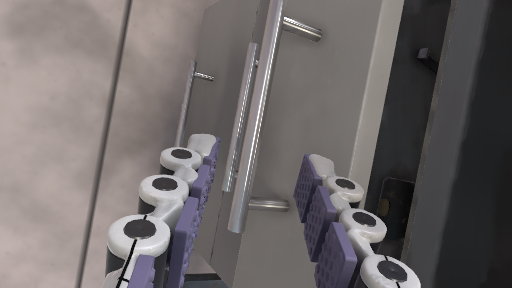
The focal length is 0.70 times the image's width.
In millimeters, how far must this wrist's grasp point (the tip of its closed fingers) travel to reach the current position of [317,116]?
119

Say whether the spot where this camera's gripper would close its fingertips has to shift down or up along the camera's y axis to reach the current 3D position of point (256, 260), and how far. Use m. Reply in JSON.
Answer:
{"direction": "down", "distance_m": 0.077}

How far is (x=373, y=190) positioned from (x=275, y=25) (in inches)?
7.53

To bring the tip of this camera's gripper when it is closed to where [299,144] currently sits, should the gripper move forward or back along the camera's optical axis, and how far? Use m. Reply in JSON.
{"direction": "forward", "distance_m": 0.119}

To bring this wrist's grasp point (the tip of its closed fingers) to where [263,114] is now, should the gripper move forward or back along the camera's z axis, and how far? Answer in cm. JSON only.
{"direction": "forward", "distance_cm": 9.7}

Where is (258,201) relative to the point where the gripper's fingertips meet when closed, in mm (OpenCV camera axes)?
(1, 22, 105)

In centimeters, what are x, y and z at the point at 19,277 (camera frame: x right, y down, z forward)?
(-42.0, 23.7, 64.4)

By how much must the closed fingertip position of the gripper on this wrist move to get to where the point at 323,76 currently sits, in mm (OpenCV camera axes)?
(47, -65, 106)

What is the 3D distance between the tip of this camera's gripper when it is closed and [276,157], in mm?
144

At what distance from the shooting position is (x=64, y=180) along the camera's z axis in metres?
0.66

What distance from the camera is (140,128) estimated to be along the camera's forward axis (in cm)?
71.6

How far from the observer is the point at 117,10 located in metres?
0.67

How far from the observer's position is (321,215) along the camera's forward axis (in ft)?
0.41

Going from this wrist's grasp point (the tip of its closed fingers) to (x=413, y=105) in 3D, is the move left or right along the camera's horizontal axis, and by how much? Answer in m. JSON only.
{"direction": "right", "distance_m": 0.157}

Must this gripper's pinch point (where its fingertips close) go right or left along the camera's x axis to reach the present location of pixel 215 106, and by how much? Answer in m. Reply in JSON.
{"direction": "left", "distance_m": 0.066}

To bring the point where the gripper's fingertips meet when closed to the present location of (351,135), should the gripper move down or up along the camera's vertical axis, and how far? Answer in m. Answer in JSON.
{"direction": "up", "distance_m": 0.023}

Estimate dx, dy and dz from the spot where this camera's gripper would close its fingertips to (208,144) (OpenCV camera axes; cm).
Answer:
(-2.0, -1.7, 0.0)

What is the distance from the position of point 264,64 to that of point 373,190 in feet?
0.59

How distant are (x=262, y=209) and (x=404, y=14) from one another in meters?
0.23

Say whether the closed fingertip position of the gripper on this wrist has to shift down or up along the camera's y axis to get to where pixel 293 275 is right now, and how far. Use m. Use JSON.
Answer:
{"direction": "down", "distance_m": 0.073}
